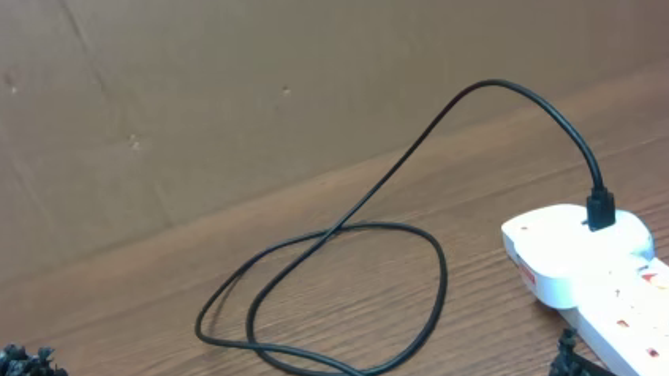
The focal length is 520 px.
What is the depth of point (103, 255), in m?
0.65
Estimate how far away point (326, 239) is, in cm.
49.8
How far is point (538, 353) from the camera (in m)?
0.30
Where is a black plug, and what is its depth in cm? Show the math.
Pixel: (600, 204)
Opposite edges: (600, 188), (600, 228)
Size in the image = 228 - 188 = 40 px
Real size ≈ 2.3 cm
Depth = focal length · real size / size in the image = 520 · 2.3 / 40 = 29.9 cm
